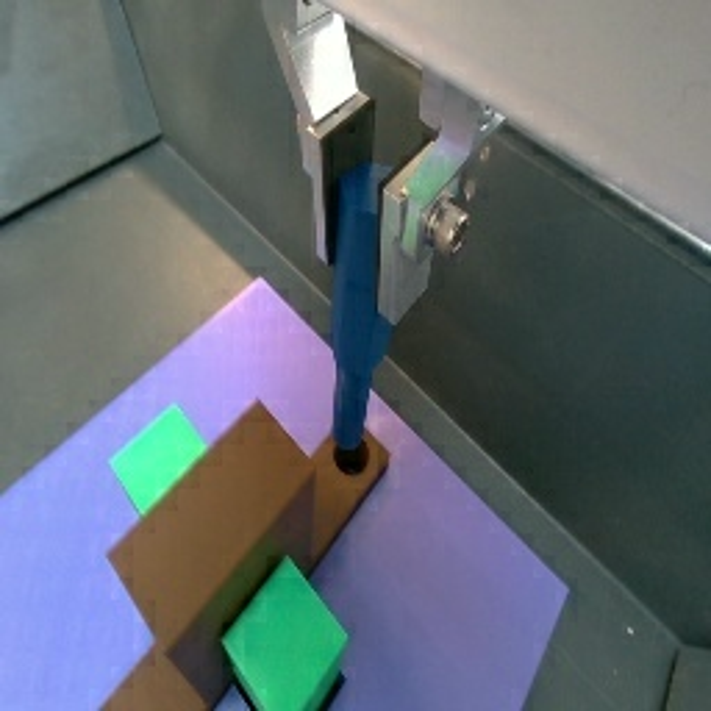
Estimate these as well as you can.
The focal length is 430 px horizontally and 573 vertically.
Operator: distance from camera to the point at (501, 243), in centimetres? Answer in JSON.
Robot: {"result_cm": 26.5}
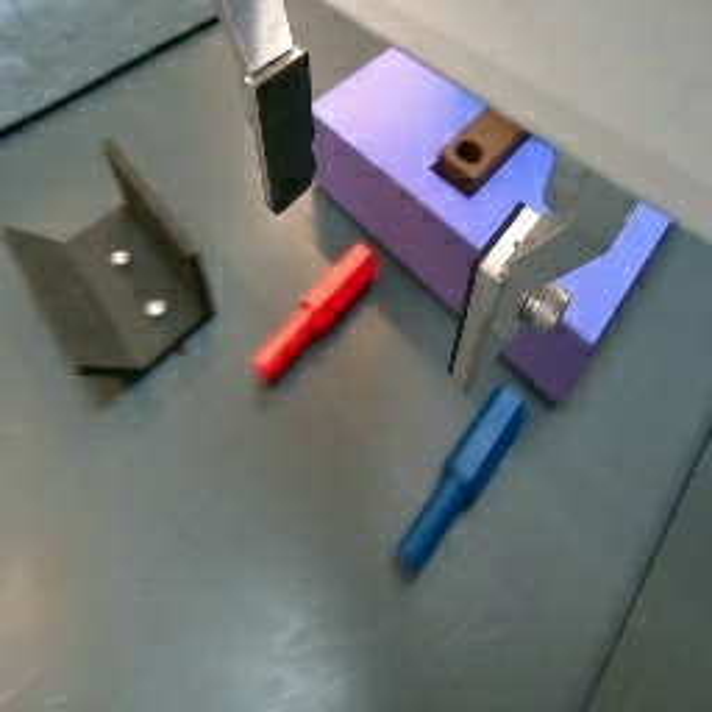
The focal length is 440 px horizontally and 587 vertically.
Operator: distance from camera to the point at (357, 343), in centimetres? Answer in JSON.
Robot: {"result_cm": 29.6}
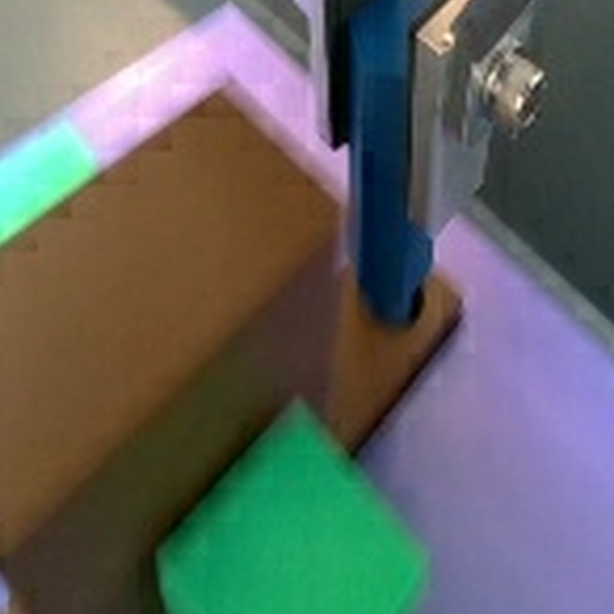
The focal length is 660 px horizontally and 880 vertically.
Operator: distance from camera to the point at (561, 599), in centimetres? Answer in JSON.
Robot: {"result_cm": 15.5}
